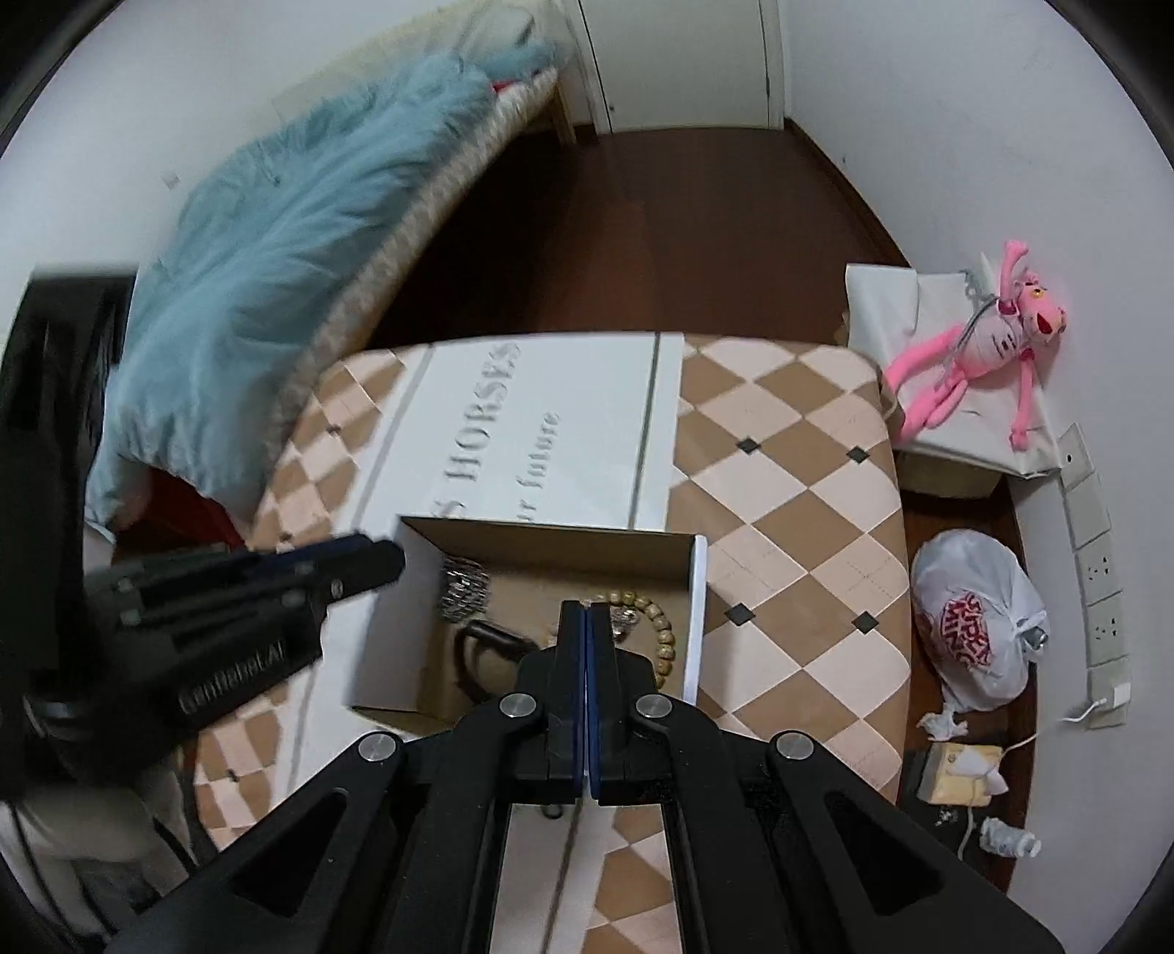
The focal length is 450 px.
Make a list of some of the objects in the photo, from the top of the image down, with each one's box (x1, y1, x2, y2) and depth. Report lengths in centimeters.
- bed: [196, 335, 911, 952], 29.7 cm
- open cardboard box: [348, 517, 707, 735], 25.7 cm
- wooden bead bracelet: [607, 591, 677, 689], 25.1 cm

